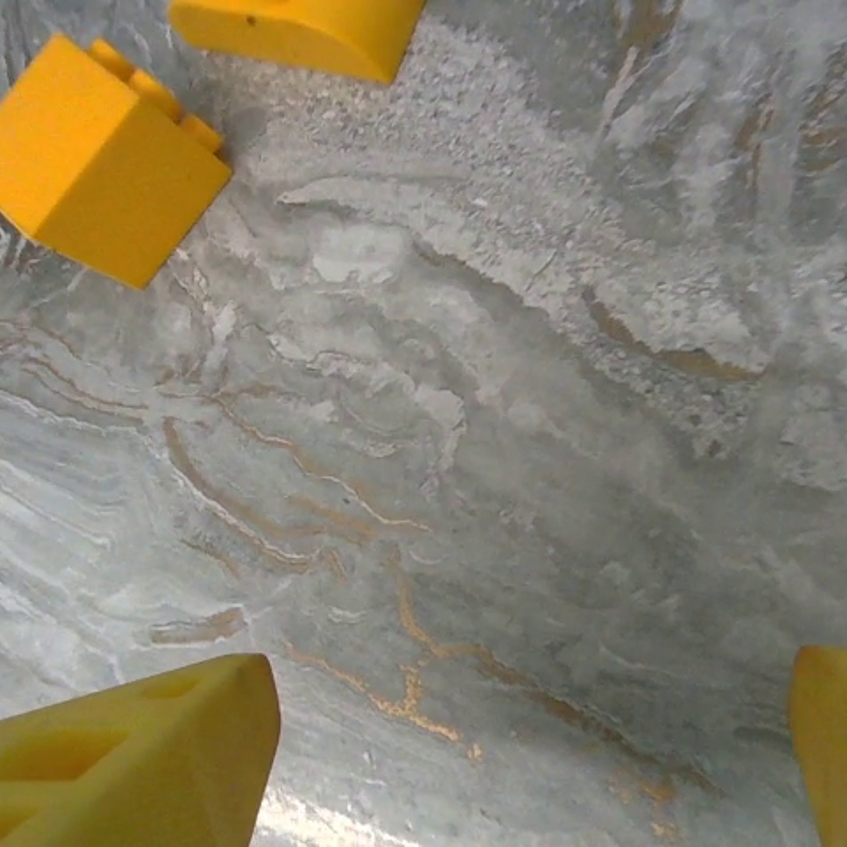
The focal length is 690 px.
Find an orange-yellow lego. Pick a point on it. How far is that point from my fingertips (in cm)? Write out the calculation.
Where the fingertips would meet: pixel (534, 685), depth ≈ 9.3 cm
Orange-yellow lego: pixel (90, 157), depth ≈ 14.4 cm
Ahead = object depth - fingertip depth = 14.4 - 9.3 = 5.1 cm
Right of the fingertips ≈ -9.3 cm
Down from the fingertips ≈ -9.2 cm
Straight-line distance = sqrt(ahead^2 + right^2 + down^2) = sqrt(5.1^2 + (-9.3)^2 + (-9.2)^2) = 14.0 cm
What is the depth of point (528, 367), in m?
0.146
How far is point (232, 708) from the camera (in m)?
0.082
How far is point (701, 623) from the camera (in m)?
0.129
